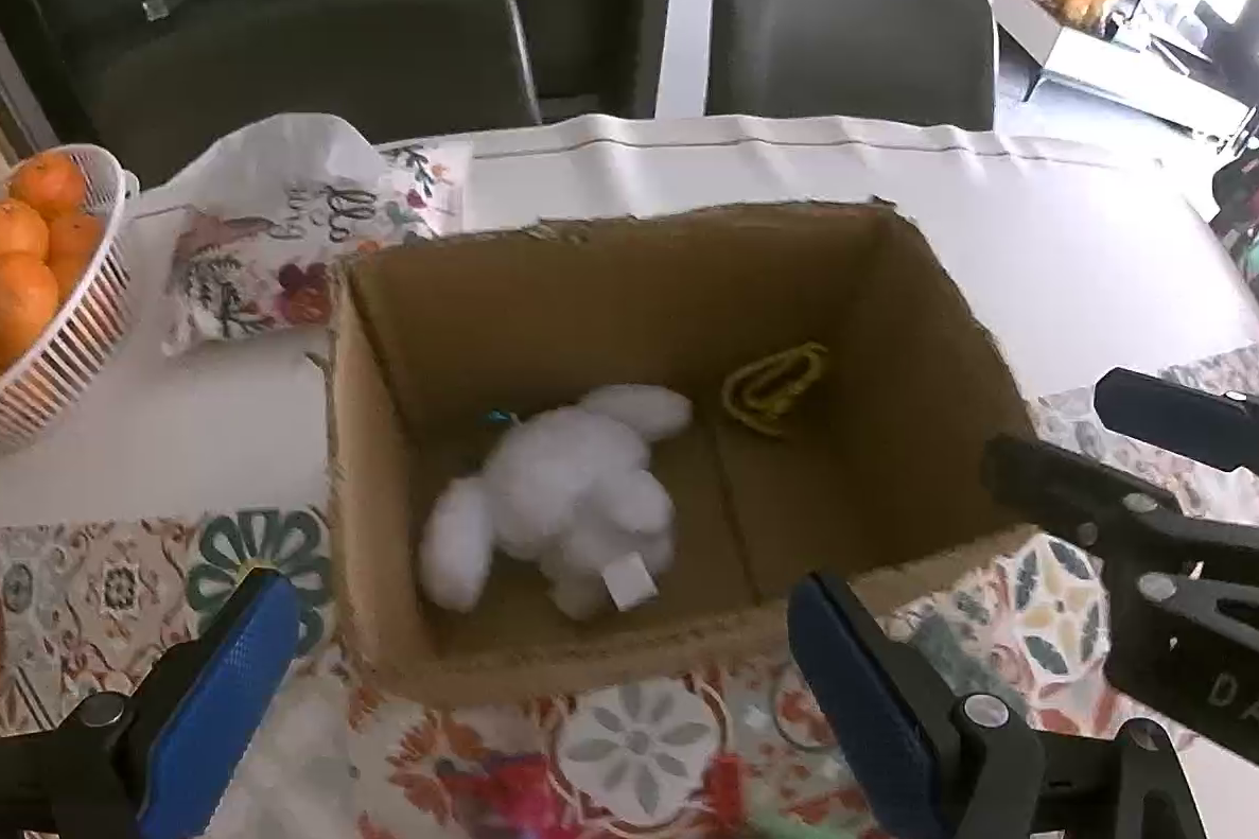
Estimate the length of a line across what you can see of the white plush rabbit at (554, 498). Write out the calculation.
True size: about 10.0 cm
Endpoints: (441, 491), (674, 506)
Size in the image = sqrt((674 - 441)^2 + (506 - 491)^2) = 233 px
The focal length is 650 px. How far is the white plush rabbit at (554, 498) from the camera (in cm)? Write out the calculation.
Depth = focal length * true size / size in the image = 650 * 10.0 / 233 = 27.9 cm
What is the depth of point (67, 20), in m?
1.01
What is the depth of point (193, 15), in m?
1.12
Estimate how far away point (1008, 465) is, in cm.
12.5
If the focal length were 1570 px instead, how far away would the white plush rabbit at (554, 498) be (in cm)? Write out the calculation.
Depth = focal length * true size / size in the image = 1570 * 10.0 / 233 = 67.4 cm
